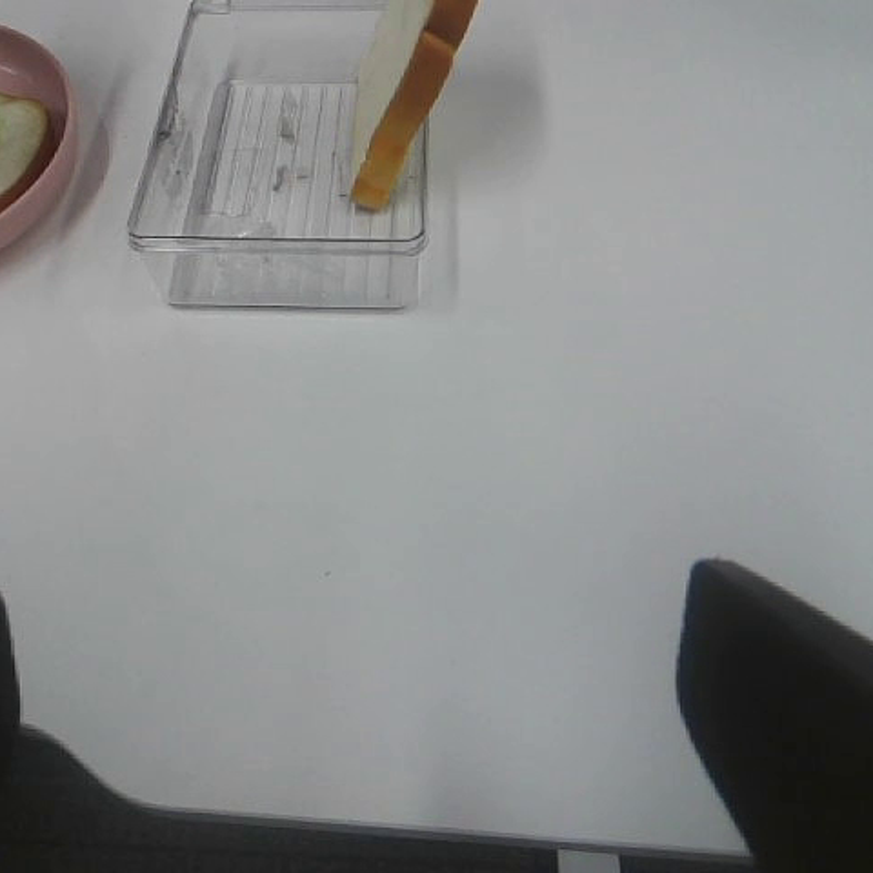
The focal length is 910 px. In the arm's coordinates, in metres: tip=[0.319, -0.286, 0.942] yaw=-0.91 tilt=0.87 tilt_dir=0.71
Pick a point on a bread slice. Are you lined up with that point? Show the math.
Bread slice: at (406, 68)
Where the gripper would land if lowered vertically: (352, 800)
Gap right in the picture ≈ 0.030 m
Gap up in the picture ≈ 0.282 m
Picture right, in the arm's axes = (cos(yaw), sin(yaw)) = (cos(-0.91), sin(-0.91)) = (0.614, -0.790)
Picture up, in the arm's axes = (-sin(yaw), cos(yaw)) = (0.790, 0.614)
Move = gap right · picture right + gap up · picture up = 0.030 · (0.614, -0.790) + 0.282 · (0.790, 0.614) = (0.241, 0.149) m
New position = tip + move = (0.319, -0.286) + (0.241, 0.149) = (0.560, -0.137) m
Distance to move = √(0.241² + 0.149²) = 0.283 m
Lined up (within 0.02 m)? 0.283 ≥ 0.02, so no
